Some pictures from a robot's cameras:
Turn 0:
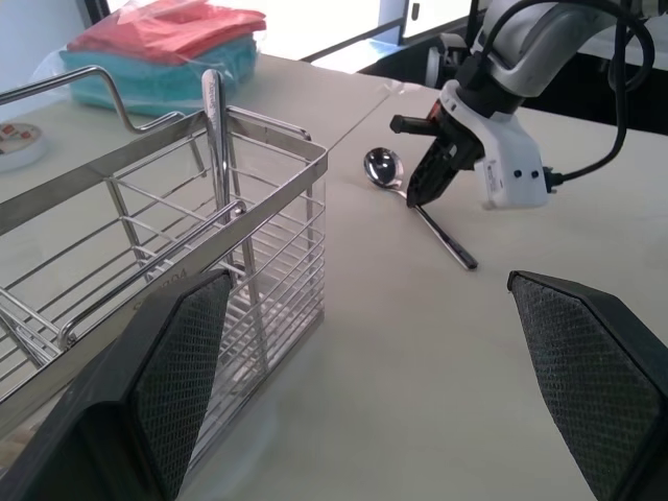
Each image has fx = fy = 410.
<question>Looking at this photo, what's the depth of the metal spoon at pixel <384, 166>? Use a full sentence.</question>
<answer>The z-distance from the camera to the metal spoon at pixel <384, 166> is 41.9 centimeters.</answer>
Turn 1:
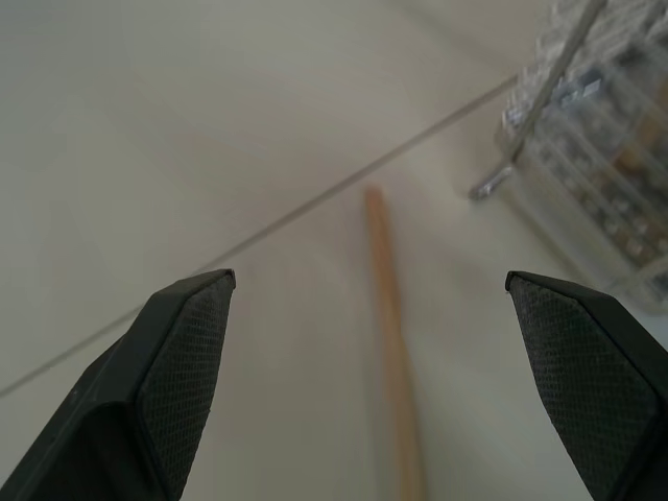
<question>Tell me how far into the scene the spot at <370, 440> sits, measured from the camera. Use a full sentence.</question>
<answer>Seen from the camera, the spot at <370, 440> lies at a depth of 12.9 centimeters.</answer>
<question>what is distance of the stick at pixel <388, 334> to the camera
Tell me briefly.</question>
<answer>The depth of the stick at pixel <388, 334> is 14.2 centimeters.</answer>
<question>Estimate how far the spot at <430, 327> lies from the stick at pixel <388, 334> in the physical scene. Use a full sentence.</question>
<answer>The distance separating the stick at pixel <388, 334> and the spot at <430, 327> is roughly 1.5 centimeters.</answer>
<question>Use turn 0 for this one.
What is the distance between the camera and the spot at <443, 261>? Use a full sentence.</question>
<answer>Along the camera's viewing axis, the spot at <443, 261> is 33.9 centimeters out.</answer>
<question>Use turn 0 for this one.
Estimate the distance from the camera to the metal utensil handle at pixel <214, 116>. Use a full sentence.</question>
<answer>The estimated depth of the metal utensil handle at pixel <214, 116> from the camera is 22.7 centimeters.</answer>
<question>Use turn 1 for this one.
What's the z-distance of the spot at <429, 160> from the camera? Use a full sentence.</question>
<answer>From the lens, the spot at <429, 160> is about 17.2 centimeters away.</answer>
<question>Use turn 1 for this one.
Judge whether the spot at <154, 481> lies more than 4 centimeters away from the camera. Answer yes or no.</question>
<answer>yes</answer>
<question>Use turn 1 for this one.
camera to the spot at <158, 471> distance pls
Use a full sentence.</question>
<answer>The estimated depth of the spot at <158, 471> from the camera is 6.2 centimeters.</answer>
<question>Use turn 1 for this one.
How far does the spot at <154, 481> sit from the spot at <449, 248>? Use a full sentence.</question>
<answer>The distance of the spot at <449, 248> from the spot at <154, 481> is about 12.2 centimeters.</answer>
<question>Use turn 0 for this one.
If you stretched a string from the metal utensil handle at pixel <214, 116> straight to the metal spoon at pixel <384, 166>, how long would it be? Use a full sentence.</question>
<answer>Measured point to point, the metal utensil handle at pixel <214, 116> and the metal spoon at pixel <384, 166> are 22.5 centimeters apart.</answer>
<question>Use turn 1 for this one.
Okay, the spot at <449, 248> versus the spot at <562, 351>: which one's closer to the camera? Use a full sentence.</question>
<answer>Measured from the camera, the closer of the spot at <449, 248> and the spot at <562, 351> is the spot at <562, 351>.</answer>
